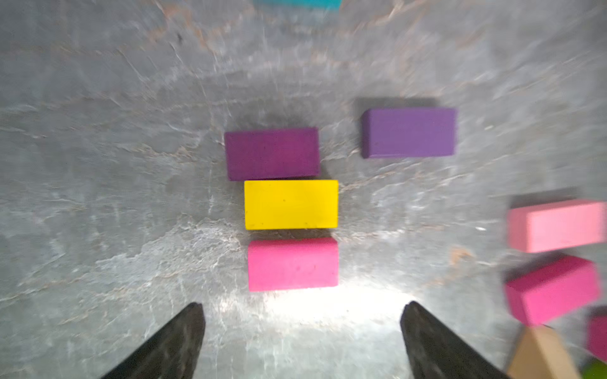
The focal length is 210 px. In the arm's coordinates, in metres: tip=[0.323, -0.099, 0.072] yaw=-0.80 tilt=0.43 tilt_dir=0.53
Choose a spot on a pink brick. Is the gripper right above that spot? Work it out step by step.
Pink brick: at (293, 264)
Spot straight below the gripper: (294, 270)
Gap right in the picture ≈ -0.001 m
Gap up in the picture ≈ 0.004 m
Picture right, in the arm's axes = (cos(yaw), sin(yaw)) = (cos(-0.80), sin(-0.80)) = (0.697, -0.717)
Picture up, in the arm's axes = (-sin(yaw), cos(yaw)) = (0.717, 0.697)
Move = gap right × picture right + gap up × picture up = -0.001 × (0.697, -0.717) + 0.004 × (0.717, 0.697) = (0.002, 0.004) m
Target = tip + move = (0.323, -0.099) + (0.002, 0.004) = (0.325, -0.095) m
Distance to move = √(0.002² + 0.004²) = 0.004 m
Lined up (within 0.02 m)? 0.004 < 0.02, so yes
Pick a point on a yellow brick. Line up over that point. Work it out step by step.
Yellow brick: at (291, 204)
Spot straight below the gripper: (294, 270)
Gap right in the picture ≈ -0.002 m
Gap up in the picture ≈ 0.041 m
Picture right, in the arm's axes = (cos(yaw), sin(yaw)) = (cos(-0.80), sin(-0.80)) = (0.697, -0.717)
Picture up, in the arm's axes = (-sin(yaw), cos(yaw)) = (0.717, 0.697)
Move = gap right × picture right + gap up × picture up = -0.002 × (0.697, -0.717) + 0.041 × (0.717, 0.697) = (0.028, 0.030) m
Target = tip + move = (0.323, -0.099) + (0.028, 0.030) = (0.351, -0.069) m
Distance to move = √(0.028² + 0.030²) = 0.041 m
Lined up to begin with (within 0.02 m)? 0.041 ≥ 0.02, so no
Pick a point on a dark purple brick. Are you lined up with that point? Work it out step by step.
Dark purple brick: at (272, 153)
Spot straight below the gripper: (294, 270)
Gap right in the picture ≈ -0.014 m
Gap up in the picture ≈ 0.071 m
Picture right, in the arm's axes = (cos(yaw), sin(yaw)) = (cos(-0.80), sin(-0.80)) = (0.697, -0.717)
Picture up, in the arm's axes = (-sin(yaw), cos(yaw)) = (0.717, 0.697)
Move = gap right × picture right + gap up × picture up = -0.014 × (0.697, -0.717) + 0.071 × (0.717, 0.697) = (0.041, 0.060) m
Target = tip + move = (0.323, -0.099) + (0.041, 0.060) = (0.364, -0.039) m
Distance to move = √(0.041² + 0.060²) = 0.073 m
Lined up (within 0.02 m)? 0.073 ≥ 0.02, so no
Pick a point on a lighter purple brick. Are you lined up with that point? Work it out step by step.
Lighter purple brick: at (408, 133)
Spot straight below the gripper: (294, 270)
Gap right in the picture ≈ 0.073 m
Gap up in the picture ≈ 0.082 m
Picture right, in the arm's axes = (cos(yaw), sin(yaw)) = (cos(-0.80), sin(-0.80)) = (0.697, -0.717)
Picture up, in the arm's axes = (-sin(yaw), cos(yaw)) = (0.717, 0.697)
Move = gap right × picture right + gap up × picture up = 0.073 × (0.697, -0.717) + 0.082 × (0.717, 0.697) = (0.110, 0.005) m
Target = tip + move = (0.323, -0.099) + (0.110, 0.005) = (0.433, -0.094) m
Distance to move = √(0.110² + 0.005²) = 0.110 m
Lined up (within 0.02 m)? 0.110 ≥ 0.02, so no
